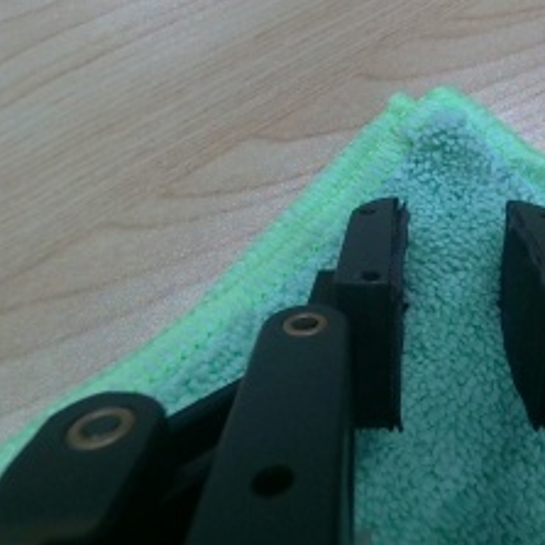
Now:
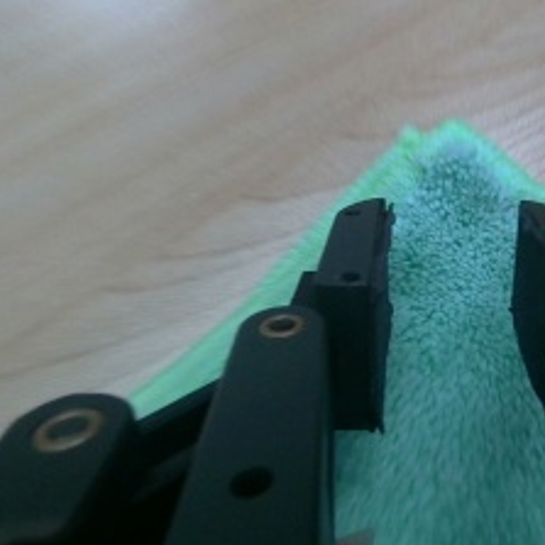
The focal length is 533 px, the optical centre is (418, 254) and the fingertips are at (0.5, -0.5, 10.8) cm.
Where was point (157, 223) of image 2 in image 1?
[164, 160]
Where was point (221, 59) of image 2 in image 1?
out of view
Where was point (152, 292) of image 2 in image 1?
[158, 230]
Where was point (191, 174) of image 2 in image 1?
[201, 111]
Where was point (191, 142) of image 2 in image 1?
[202, 78]
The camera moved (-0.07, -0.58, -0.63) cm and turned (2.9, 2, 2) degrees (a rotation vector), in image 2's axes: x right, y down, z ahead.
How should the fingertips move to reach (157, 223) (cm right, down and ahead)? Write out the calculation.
Match in image 1: (164, 160)
Lens distortion: small
With the camera's turn undone = (164, 160) rotated by (-2.9, -2, -2) degrees = (140, 195)
Parallax in y = 195 - 223 = -28 px
Pixels from centre = 195 - 254 = -59 px
Depth = (focal length × move down - pixels from centre × move ahead) / parallax = (533 × (-0.58) - (-59) × (-0.63)) / (-28) = (-309.14 - 37.17) / (-28) = -346.31 / (-28) = 12.4 cm
Right of the camera = (x - centre x) × depth / focal length = (157 - 418) × 12.4 / 533 = -6.1 cm
Down from the camera = (y - centre y) × depth / focal length = (223 - 254) × 12.4 / 533 = -0.7 cm
Offset = (right, down, depth) - fingertips = (-6.1, -0.7, 12.4) - (0.5, -0.5, 10.8) = (-6.6, -0.2, 1.6) cm
Would closing now pinch that exact spot? no
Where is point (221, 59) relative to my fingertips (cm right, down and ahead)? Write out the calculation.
Match in image 1: out of view, so can't triangulate
Depth by eye ≈ 14.1 cm
Right of the camera = (x - centre x) × depth / focal length = (221 - 418) × 14.1 / 533 = -5.2 cm
Down from the camera = (y - centre y) × depth / focal length = (59 - 254) × 14.1 / 533 = -5.2 cm
Offset = (right, down, depth) - fingertips = (-5.2, -5.2, 14.1) - (0.5, -0.5, 10.8) = (-5.7, -4.7, 3.3) cm
Would closing now pinch that exact spot? no
